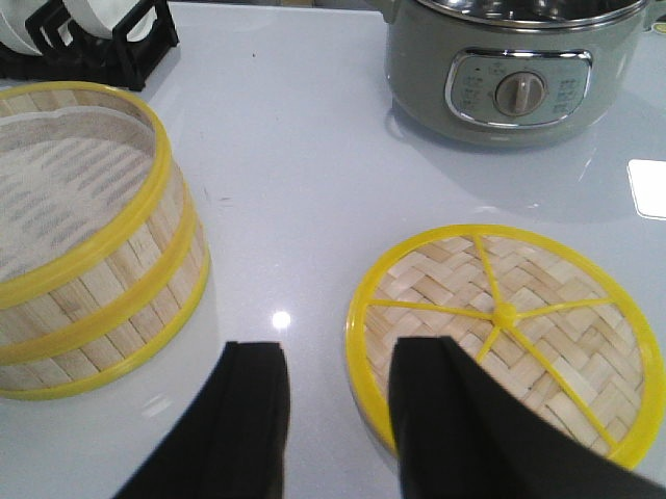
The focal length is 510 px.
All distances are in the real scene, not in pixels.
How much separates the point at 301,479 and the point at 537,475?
0.300 m

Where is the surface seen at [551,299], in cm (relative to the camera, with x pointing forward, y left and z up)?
(37.3, -16.0, -4.5)

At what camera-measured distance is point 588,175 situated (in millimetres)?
502

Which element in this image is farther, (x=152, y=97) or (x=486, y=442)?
(x=152, y=97)

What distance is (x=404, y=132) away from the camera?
0.558 m

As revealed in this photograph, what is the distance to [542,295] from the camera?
37.6cm

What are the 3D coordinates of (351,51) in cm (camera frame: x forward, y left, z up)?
(67.1, -2.8, 24.3)

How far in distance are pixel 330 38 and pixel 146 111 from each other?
0.391m

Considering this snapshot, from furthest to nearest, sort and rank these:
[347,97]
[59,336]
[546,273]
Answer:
[347,97], [546,273], [59,336]

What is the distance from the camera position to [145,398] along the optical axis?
1.225 ft

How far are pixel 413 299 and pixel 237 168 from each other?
0.808 feet

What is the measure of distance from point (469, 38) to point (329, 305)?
0.253 m

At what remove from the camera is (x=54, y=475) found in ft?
1.123

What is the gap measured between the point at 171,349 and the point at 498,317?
24.5cm

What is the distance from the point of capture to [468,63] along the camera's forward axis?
0.445 m

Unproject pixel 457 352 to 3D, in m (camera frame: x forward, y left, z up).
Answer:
(0.099, -0.025, -0.022)

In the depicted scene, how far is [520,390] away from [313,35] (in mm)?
543

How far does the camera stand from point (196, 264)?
1.346ft

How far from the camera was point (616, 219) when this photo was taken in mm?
463

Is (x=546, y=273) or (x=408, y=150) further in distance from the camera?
(x=408, y=150)

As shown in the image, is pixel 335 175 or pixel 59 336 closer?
pixel 59 336

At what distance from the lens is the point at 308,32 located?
2.317 ft

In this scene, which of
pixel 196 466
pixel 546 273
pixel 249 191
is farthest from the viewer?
pixel 249 191
